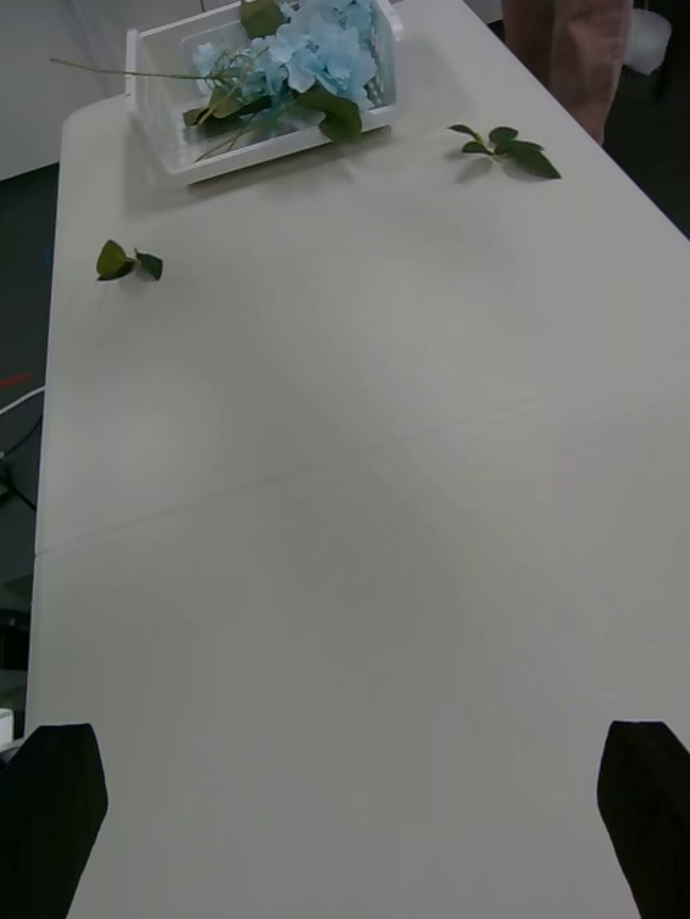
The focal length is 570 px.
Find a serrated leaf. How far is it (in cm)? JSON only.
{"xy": [341, 119], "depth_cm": 72.9}
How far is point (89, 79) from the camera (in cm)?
217.4
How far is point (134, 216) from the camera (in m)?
0.804
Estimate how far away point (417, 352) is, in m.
0.580
